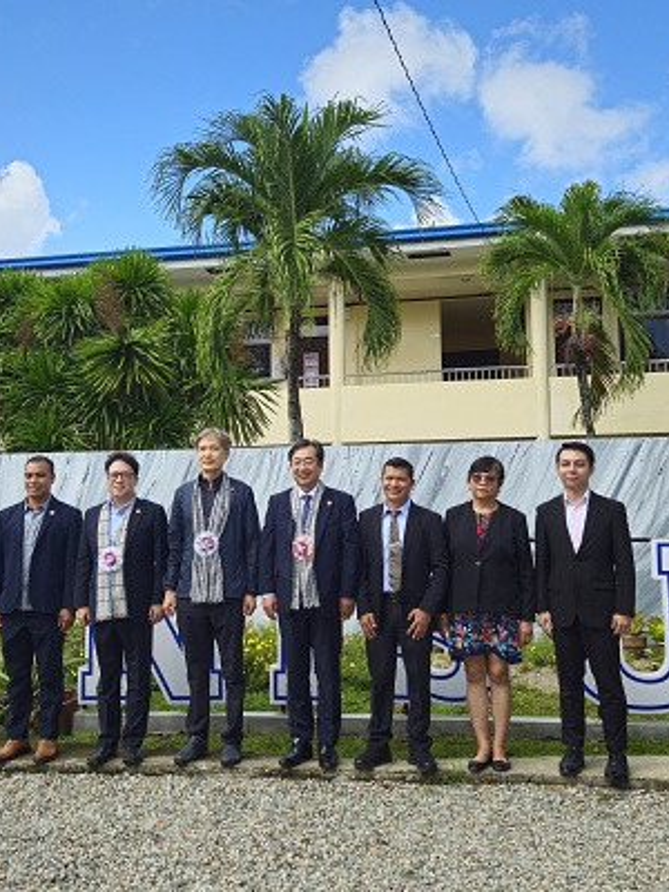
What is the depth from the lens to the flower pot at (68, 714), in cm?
562.9
